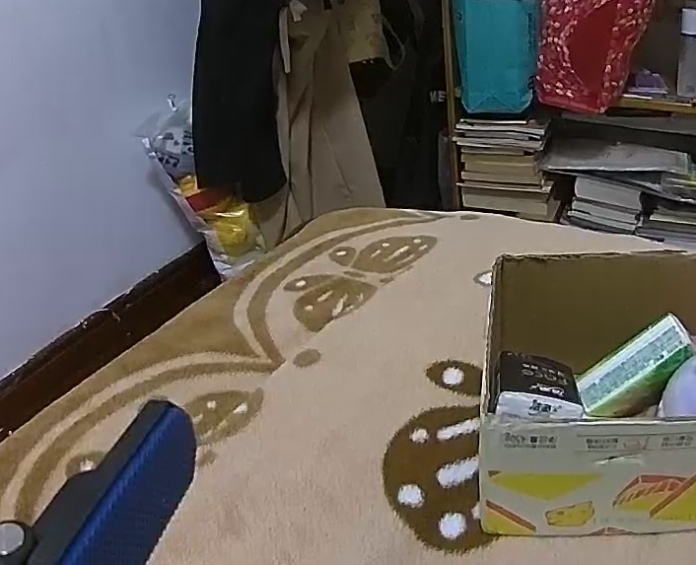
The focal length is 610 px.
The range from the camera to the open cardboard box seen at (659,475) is 277mm.
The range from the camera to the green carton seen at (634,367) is 324mm.
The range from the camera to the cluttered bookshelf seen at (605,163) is 1159mm.
